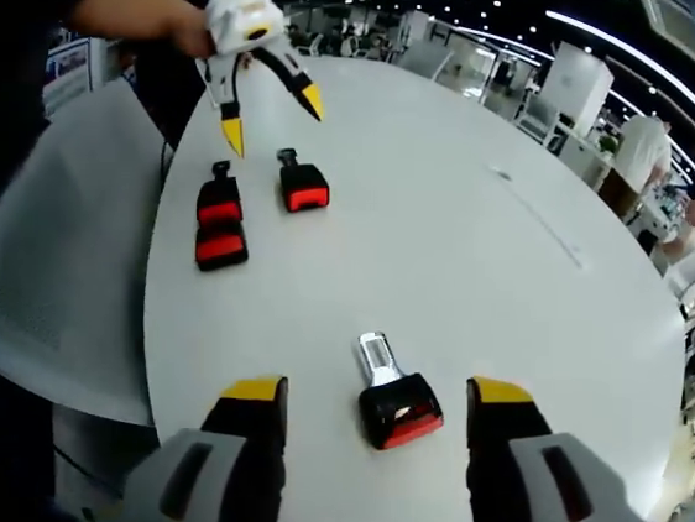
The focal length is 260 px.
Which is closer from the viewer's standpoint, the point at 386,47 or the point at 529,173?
the point at 529,173

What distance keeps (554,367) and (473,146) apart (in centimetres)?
51.9

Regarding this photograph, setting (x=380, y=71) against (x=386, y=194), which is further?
(x=380, y=71)

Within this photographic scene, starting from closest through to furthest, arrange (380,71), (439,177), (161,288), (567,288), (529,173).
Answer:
(161,288) → (567,288) → (439,177) → (529,173) → (380,71)

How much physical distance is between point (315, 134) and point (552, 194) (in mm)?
547

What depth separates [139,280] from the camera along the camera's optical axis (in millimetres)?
225

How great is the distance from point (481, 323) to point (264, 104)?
64.6 centimetres

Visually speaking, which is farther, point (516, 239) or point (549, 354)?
point (516, 239)

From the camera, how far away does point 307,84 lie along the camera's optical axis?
0.249 meters

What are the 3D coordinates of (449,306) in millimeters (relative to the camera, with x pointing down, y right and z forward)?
(44, 98, 237)

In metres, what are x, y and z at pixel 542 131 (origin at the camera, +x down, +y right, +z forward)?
(-1.386, 2.014, 1.934)

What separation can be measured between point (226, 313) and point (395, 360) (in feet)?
0.479

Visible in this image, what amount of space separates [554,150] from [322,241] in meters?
3.309

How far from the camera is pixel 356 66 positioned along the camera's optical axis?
3.730ft

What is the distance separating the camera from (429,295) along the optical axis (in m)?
0.243

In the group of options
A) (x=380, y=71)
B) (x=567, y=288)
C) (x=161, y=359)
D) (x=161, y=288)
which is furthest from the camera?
(x=380, y=71)

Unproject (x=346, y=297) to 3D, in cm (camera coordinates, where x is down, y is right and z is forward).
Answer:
(3.2, -0.1, 23.1)

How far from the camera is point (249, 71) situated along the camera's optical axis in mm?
878

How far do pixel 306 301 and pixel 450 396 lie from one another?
0.483 feet

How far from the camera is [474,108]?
0.877 metres

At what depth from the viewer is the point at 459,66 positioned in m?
3.680

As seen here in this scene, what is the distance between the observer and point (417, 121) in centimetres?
57.0

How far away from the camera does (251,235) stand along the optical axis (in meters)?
0.263
